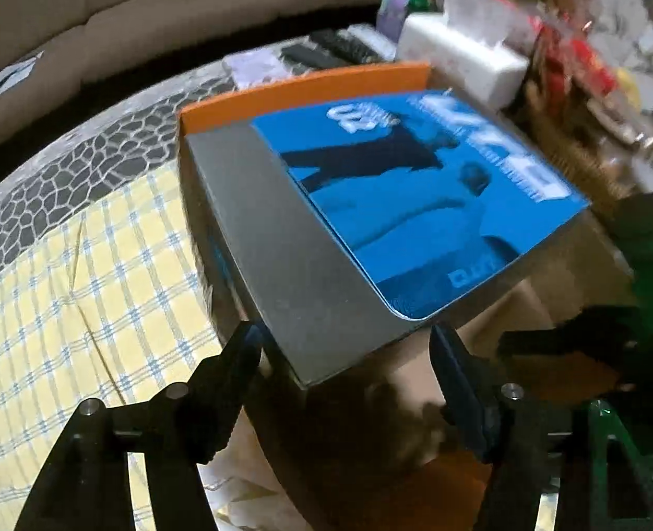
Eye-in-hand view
### Can you estimate how far the spot at pixel [105, 251] is from the point at [306, 87]?
~22.8 centimetres

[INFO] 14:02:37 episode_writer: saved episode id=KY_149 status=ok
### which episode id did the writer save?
KY_149

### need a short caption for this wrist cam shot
Gripper jaws at a cluttered table

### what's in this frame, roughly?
A dark box with an orange edge and a blue printed item on top sits over a table with a checked cloth, with black gripper jaws in front and clutter behind.

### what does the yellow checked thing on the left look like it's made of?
It looks like woven fabric.

### How far is the white tissue box at [458, 59] from me, looking through this camera?
~31.8 centimetres

